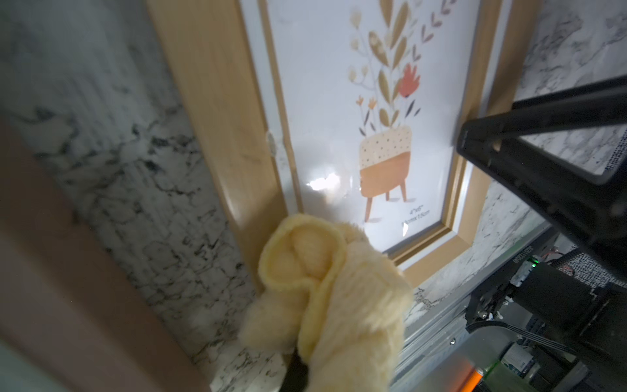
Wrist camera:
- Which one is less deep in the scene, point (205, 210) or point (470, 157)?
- point (205, 210)
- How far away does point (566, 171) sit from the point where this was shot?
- 0.083 meters
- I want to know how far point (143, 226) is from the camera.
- 0.064 meters
